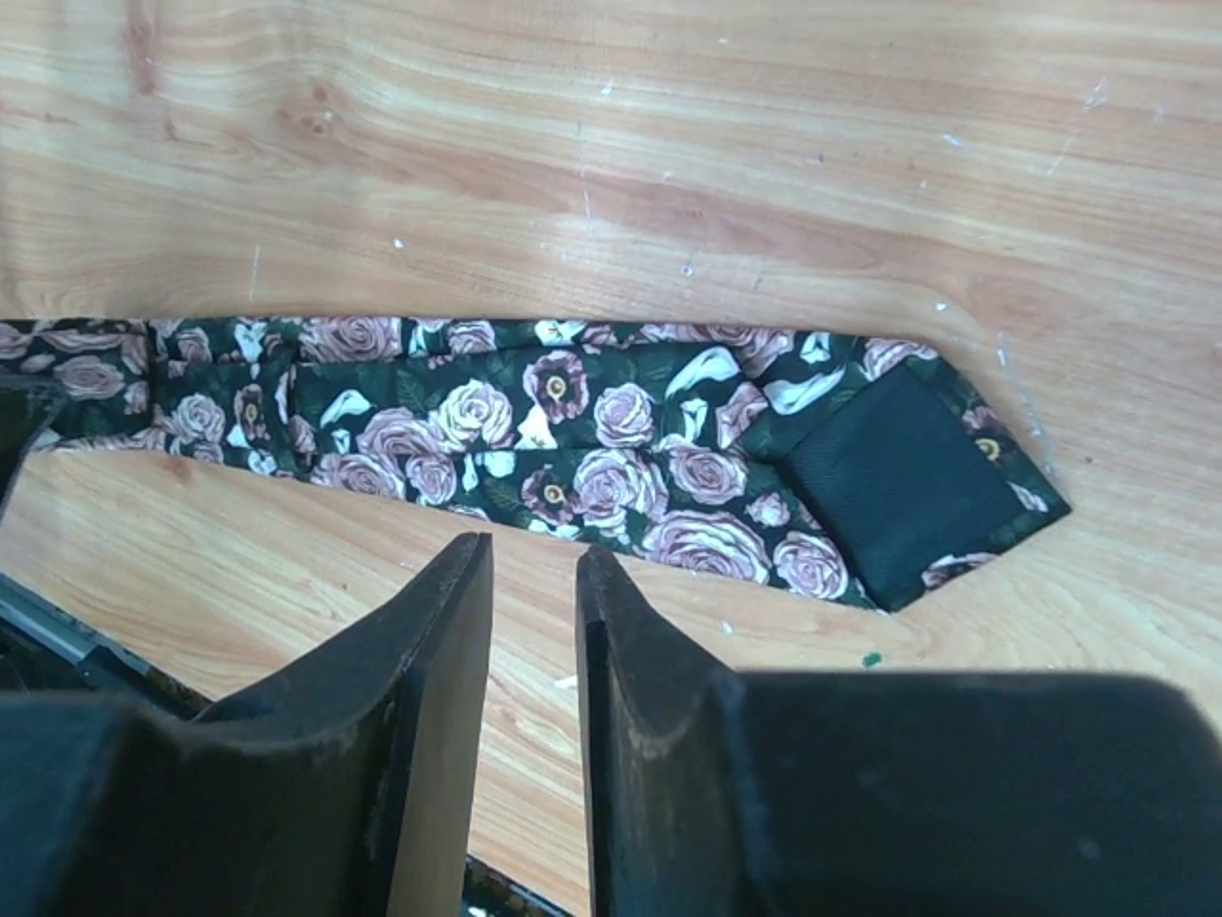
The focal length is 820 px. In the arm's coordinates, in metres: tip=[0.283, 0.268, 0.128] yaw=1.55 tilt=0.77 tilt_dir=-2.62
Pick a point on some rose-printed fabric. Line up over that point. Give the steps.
Rose-printed fabric: at (608, 434)
Where the gripper would land: (707, 438)
Offset right in the image ≈ -0.031 m
Offset up in the image ≈ -0.002 m
Image right, in the arm's axes = (cos(yaw), sin(yaw)) = (cos(1.55), sin(1.55)) = (0.021, 1.000)
Image up, in the arm's axes = (-sin(yaw), cos(yaw)) = (-1.000, 0.021)
Move = offset right · image right + offset up · image up = -0.031 · (0.021, 1.000) + (-0.002) · (-1.000, 0.021) = (0.001, -0.031) m
New position = tip + move = (0.283, 0.268) + (0.001, -0.031) = (0.284, 0.237) m
Distance to move = √(0.001² + (-0.031)²) = 0.031 m
Already lined up (within 0.02 m)? 0.031 ≥ 0.02, so no
